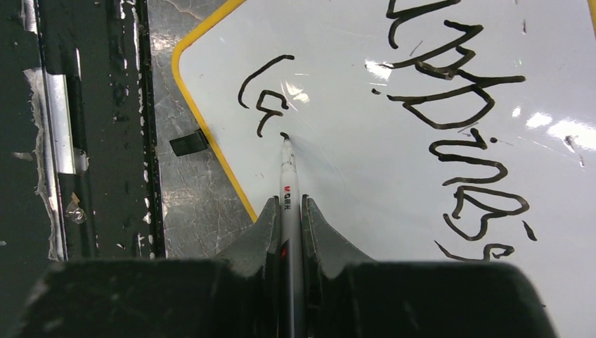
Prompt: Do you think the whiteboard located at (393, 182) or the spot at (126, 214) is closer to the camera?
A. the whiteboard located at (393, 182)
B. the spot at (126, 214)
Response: A.

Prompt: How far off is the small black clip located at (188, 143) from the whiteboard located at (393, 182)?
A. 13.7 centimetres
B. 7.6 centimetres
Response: A.

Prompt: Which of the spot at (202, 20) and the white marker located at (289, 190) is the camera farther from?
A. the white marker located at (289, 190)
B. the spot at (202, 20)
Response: B.

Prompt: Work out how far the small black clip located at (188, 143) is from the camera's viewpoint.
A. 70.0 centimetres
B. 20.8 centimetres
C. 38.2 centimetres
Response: B.

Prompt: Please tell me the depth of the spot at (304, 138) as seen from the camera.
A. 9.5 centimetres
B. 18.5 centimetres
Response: B.

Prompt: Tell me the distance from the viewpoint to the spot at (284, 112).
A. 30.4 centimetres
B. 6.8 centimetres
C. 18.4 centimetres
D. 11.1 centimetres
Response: C.

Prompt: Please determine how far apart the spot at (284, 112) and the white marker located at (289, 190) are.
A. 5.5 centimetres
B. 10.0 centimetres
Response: A.

